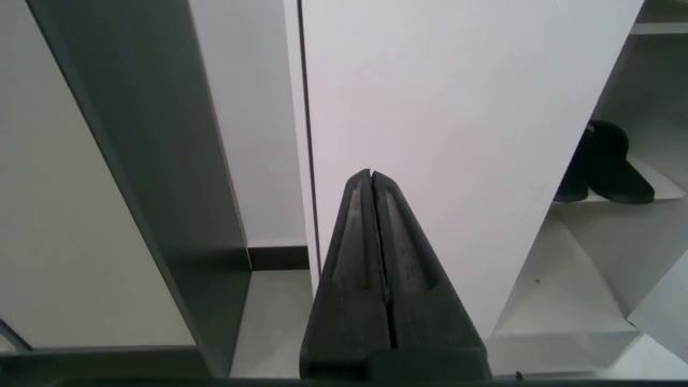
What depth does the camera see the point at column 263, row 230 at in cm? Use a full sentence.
Along the camera's viewing axis, the point at column 263, row 230 is 75.8 cm out.
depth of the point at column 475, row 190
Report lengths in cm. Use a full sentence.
The point at column 475, row 190 has a depth from the camera of 35.4 cm.
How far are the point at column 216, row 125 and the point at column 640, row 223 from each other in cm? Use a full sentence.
The 3D distance between the point at column 216, row 125 and the point at column 640, row 223 comes to 67.3 cm.
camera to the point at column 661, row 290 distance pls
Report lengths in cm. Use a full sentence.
Relative to the camera, the point at column 661, row 290 sits at a depth of 49.3 cm.
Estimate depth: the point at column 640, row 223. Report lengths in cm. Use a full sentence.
Looking through the camera, the point at column 640, row 223 is about 53.2 cm away.
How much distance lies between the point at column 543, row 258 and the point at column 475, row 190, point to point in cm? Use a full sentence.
Going straight from the point at column 543, row 258 to the point at column 475, row 190 covers 39.7 cm.
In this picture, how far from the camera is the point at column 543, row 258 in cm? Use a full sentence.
Seen from the camera, the point at column 543, row 258 lies at a depth of 65.0 cm.
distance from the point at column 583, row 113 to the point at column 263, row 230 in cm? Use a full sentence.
In the real scene, the point at column 583, row 113 and the point at column 263, row 230 are separated by 60.2 cm, point to point.
